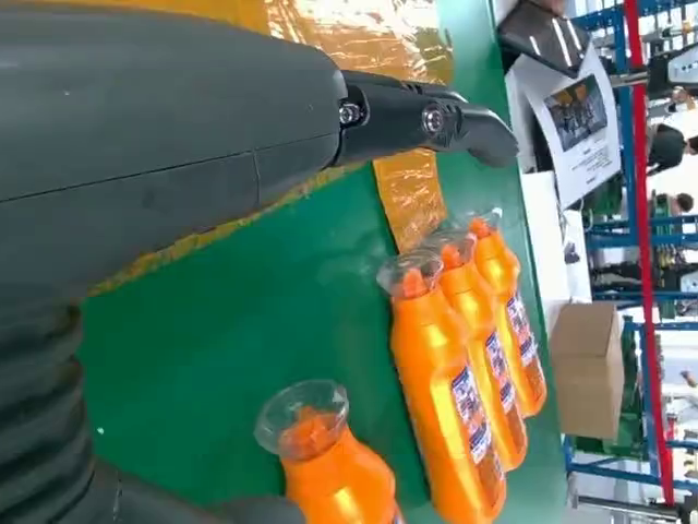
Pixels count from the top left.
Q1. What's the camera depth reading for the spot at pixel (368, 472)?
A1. around 30.7 centimeters

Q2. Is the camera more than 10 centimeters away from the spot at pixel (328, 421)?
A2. yes

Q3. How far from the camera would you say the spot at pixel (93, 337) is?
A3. around 22.8 centimeters

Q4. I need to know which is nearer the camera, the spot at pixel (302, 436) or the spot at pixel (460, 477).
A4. the spot at pixel (302, 436)

